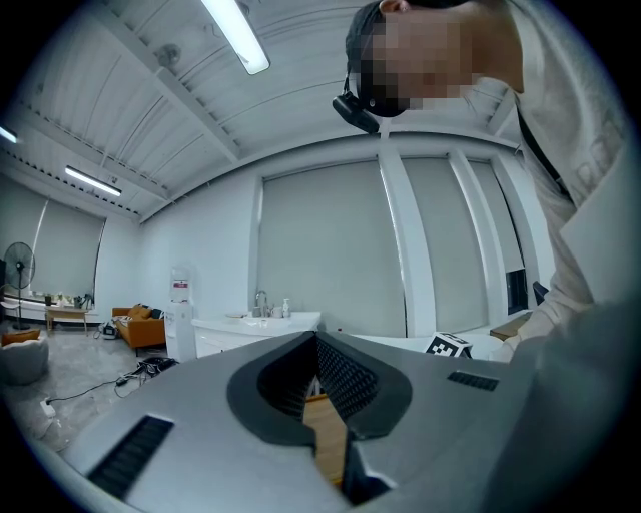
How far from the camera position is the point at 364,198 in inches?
65.10

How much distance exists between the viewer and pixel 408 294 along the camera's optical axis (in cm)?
130.0

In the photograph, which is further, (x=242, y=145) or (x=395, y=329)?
(x=242, y=145)

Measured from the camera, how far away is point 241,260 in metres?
1.648

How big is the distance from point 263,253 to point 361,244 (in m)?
1.147

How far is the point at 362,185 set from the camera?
1694mm

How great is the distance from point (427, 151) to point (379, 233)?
139.2cm

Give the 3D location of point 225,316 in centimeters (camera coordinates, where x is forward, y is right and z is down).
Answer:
(144.9, -101.1, 67.7)

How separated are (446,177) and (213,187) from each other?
344.8 cm

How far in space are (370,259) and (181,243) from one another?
290.1 cm

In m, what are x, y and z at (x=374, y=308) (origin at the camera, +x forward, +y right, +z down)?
(1.403, 0.561, 0.530)

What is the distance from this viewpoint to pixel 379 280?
1.446m

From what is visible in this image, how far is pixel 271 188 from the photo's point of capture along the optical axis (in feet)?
6.510

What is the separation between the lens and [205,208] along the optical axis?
6.678 ft

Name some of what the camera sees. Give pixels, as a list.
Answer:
- orange sofa (139, 324)
- white counter (254, 324)
- water dispenser (180, 315)

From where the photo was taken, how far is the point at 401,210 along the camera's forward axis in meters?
1.394

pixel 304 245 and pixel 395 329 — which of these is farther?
pixel 304 245

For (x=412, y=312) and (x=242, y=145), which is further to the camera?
(x=242, y=145)
